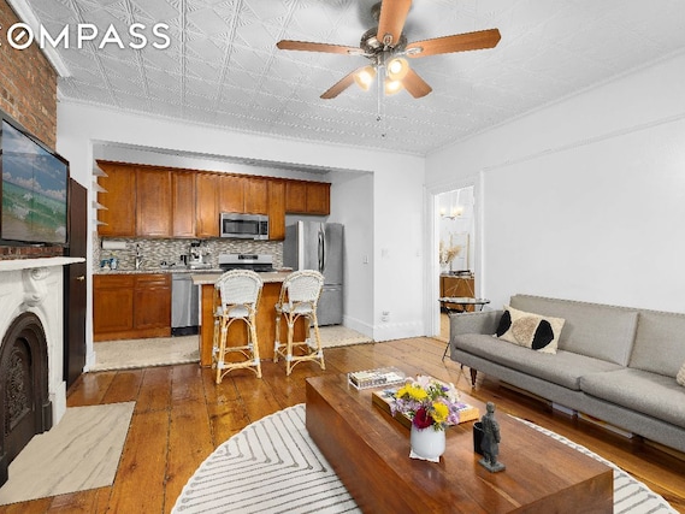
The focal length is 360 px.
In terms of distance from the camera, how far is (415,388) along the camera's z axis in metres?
1.59

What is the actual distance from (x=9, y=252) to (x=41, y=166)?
602mm

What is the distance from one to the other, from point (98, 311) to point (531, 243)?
553 cm

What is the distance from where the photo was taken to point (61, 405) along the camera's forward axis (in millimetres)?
2700

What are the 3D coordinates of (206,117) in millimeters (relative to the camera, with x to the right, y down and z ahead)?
(-1530, -1571, 4050)

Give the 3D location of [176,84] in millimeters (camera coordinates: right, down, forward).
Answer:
(-1513, -1569, 3278)

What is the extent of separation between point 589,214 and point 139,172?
18.9 feet

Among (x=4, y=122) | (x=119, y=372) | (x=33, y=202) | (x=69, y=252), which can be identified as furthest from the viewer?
(x=119, y=372)

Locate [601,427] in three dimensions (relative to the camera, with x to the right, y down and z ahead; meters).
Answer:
(1.88, 1.24, 2.63)

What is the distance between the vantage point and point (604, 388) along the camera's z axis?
2342mm

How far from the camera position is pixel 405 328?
17.7ft

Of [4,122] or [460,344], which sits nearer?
[4,122]

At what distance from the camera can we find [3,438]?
186 centimetres

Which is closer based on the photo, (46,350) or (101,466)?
(101,466)

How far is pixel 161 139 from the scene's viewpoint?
405 centimetres

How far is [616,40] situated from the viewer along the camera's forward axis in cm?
261

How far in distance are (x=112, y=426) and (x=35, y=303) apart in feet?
3.35

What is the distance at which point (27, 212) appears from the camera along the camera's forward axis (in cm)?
212

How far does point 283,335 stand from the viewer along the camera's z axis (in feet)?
14.3

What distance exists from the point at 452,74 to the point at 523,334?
92.2 inches

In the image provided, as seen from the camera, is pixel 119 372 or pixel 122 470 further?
pixel 119 372

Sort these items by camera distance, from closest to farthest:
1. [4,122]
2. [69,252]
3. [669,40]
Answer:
[4,122] → [669,40] → [69,252]

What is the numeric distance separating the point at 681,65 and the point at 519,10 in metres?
1.54
